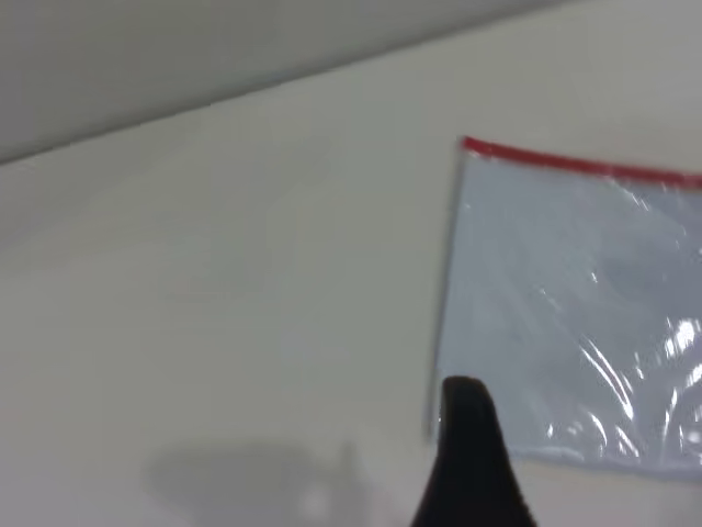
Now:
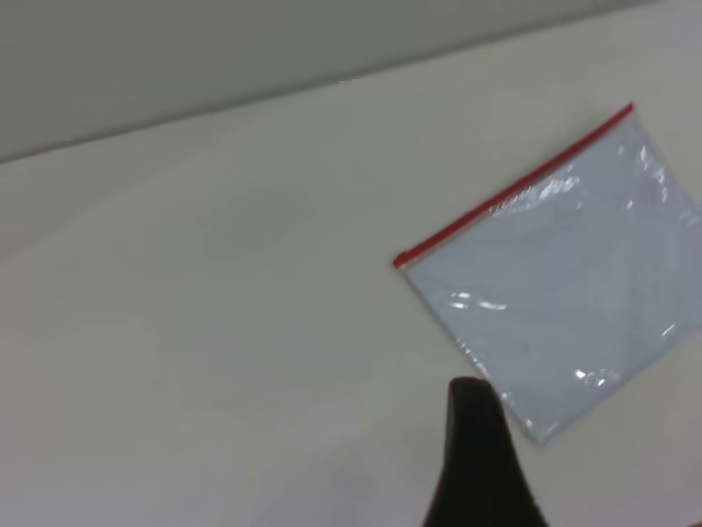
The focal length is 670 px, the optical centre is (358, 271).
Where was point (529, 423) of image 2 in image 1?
out of view
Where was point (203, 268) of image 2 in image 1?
[137, 400]
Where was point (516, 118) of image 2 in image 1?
[589, 124]
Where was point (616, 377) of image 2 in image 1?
out of view
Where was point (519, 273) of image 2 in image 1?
[620, 371]
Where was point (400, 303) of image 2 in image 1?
hidden
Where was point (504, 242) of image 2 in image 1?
[592, 321]
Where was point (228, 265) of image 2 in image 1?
[178, 391]
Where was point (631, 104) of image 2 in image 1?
out of view
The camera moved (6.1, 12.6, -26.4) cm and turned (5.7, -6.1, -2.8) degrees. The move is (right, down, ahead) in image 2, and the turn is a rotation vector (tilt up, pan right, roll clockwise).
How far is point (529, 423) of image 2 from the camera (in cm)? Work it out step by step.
Match in image 1: out of view, so can't triangulate
Depth by eye ≈ 65.4 cm
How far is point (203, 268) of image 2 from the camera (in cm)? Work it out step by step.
Match in image 1: (137, 400)
Lens distortion: small
With the camera's turn undone = (137, 400) rotated by (-5.7, 6.1, 2.8) degrees = (202, 457)
Shift in y = 457 − 268 = 189 px
Pixels from centre = 457 − 271 = 186 px
Depth = (focal length × move down − pixels from centre × move ahead) ÷ shift = (670 × 12.6 − 186 × (-26.4)) ÷ 189 = (8442 − (-4910.4)) ÷ 189 = 13352.4 ÷ 189 = 70.6 cm
